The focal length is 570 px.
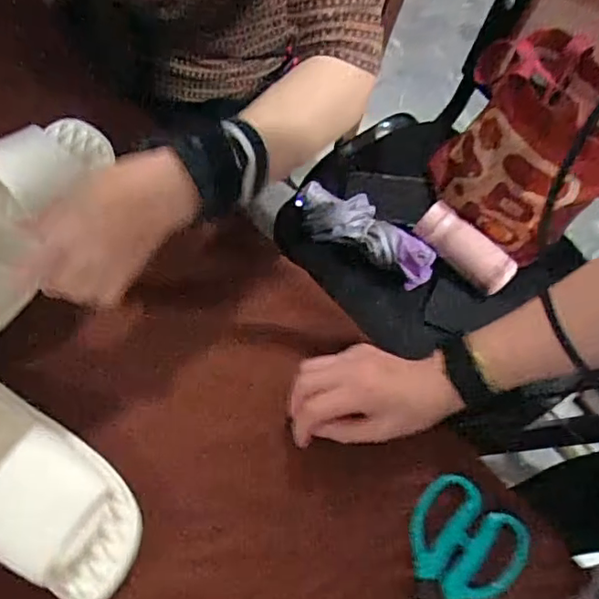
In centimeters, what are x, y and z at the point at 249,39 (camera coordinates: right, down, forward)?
(-6.5, -33.6, 73.9)

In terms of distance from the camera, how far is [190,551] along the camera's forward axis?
453 millimetres

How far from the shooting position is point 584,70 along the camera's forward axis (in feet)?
2.468

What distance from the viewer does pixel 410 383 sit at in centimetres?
45.5

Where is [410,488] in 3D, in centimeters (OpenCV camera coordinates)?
(9.3, 16.1, 48.3)

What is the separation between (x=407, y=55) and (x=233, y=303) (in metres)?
1.275

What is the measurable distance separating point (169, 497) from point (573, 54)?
0.718 metres

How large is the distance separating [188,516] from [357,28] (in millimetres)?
442

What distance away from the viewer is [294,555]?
458 millimetres

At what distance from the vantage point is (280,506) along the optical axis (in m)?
0.472

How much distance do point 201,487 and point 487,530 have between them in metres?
0.235

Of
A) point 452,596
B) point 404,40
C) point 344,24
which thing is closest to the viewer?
point 452,596

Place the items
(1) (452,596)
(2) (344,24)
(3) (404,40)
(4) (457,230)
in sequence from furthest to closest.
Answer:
(3) (404,40) > (4) (457,230) > (2) (344,24) > (1) (452,596)

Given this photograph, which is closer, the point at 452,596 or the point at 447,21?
the point at 452,596

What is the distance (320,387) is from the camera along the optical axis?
0.454 m

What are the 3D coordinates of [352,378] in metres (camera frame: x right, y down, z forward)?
(0.042, 0.063, 0.455)

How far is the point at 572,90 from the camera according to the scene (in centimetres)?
75.8

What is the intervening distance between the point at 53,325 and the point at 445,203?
60.1 centimetres

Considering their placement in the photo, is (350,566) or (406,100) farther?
(406,100)

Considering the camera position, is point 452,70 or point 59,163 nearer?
point 59,163

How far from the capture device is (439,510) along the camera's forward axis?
466 mm

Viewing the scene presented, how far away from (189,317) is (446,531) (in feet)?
0.922

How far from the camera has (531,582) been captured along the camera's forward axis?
1.468 ft
